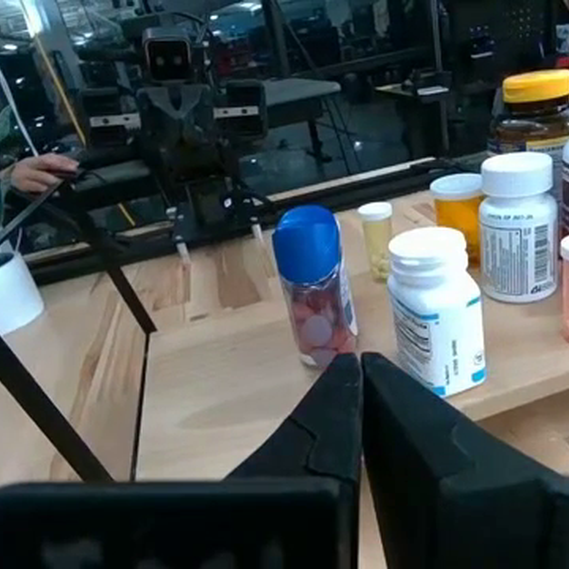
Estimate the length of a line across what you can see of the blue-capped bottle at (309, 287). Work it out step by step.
Physical size ≈ 4.0 cm
Edge pixels: (283, 292), (349, 280)
Size in pixels = √((349 - 283)² + (292 - 280)²) = 67 px
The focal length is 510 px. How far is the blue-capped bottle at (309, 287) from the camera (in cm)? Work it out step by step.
Distance = focal length · physical size / size in pixels = 510 · 4.0 / 67 = 30.4 cm
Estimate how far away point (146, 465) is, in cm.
28.0
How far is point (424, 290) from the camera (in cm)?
25.9
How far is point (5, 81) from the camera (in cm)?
309.2
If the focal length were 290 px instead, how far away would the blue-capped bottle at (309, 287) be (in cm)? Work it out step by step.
Distance = focal length · physical size / size in pixels = 290 · 4.0 / 67 = 17.3 cm
